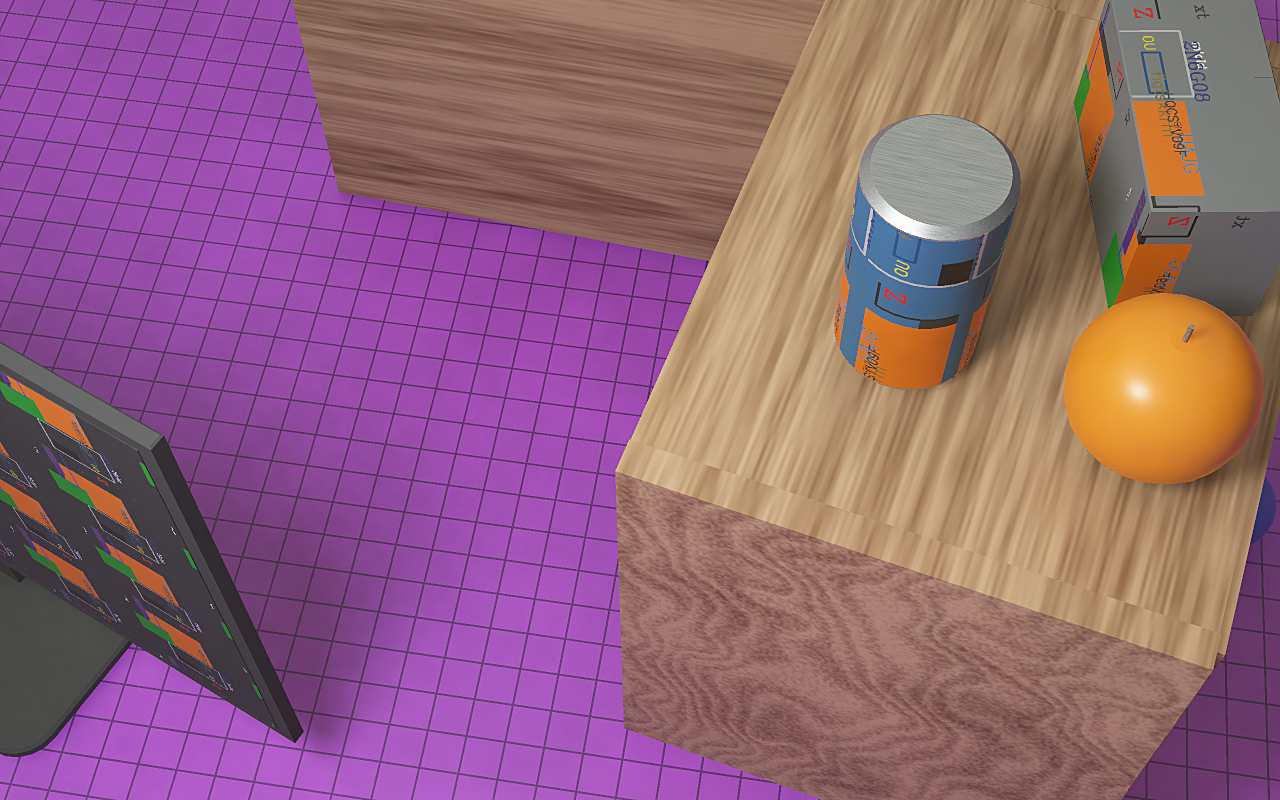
Please tell me the depth of the can located at (923,249) as seen from the camera. Answer in cm. Tell me briefly. Maybe 70.5 cm.
Does the spot at (617,677) fall at a range of less than 50 cm from the camera? No.
What distance is the spot at (162,315) from the camera at in cm? Tell me briefly. Depth: 120.9 cm.
Would you say the spot at (296,639) or the spot at (1076,133) is farther from the camera? Answer in a sentence. The more distant is the spot at (296,639).
Of the spot at (1264,491) and the spot at (1038,277), which lies nearer to the camera? Answer in a sentence. That would be the spot at (1038,277).
